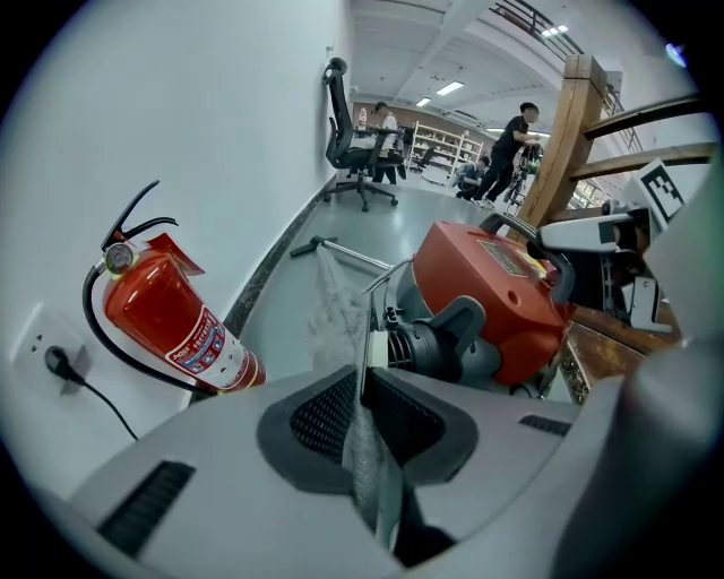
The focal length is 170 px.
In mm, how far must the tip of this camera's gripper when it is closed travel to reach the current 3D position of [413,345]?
35

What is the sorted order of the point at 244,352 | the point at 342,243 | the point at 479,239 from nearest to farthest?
the point at 479,239
the point at 244,352
the point at 342,243

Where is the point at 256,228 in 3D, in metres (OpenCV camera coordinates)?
(-0.392, -0.211, 0.554)

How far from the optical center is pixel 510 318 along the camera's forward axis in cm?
10.4

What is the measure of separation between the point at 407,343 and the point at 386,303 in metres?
0.116

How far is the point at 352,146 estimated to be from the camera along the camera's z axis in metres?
1.033

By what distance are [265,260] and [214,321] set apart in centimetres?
45.1

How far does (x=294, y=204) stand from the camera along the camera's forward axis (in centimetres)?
88.9

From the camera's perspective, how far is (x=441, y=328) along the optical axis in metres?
0.130

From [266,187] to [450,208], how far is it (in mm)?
2000

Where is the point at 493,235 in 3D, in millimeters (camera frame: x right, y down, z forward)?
(180, -69, 196)

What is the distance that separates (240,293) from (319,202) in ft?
3.818

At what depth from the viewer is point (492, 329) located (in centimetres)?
11.7

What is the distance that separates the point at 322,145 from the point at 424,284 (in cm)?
162.1

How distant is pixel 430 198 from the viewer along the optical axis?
2.000 metres

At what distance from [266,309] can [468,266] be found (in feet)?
2.057

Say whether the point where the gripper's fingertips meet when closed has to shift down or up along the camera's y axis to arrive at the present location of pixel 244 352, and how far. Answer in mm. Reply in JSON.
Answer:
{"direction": "down", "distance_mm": 101}

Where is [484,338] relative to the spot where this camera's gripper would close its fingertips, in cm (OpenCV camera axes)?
(9.6, -0.8, 1.4)

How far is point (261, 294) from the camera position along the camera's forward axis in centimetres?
61.0

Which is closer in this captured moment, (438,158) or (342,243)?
(342,243)

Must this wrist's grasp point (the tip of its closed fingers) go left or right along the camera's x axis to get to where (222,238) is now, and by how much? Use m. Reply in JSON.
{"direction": "left", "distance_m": 0.399}

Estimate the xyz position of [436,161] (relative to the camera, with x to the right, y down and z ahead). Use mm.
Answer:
(2501, -4252, 4780)

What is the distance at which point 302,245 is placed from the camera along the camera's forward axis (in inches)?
32.41

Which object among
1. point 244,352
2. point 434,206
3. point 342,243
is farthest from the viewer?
point 434,206

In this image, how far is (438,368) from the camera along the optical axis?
0.412 feet

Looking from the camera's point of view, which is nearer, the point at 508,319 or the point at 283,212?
the point at 508,319

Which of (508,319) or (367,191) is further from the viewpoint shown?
(367,191)
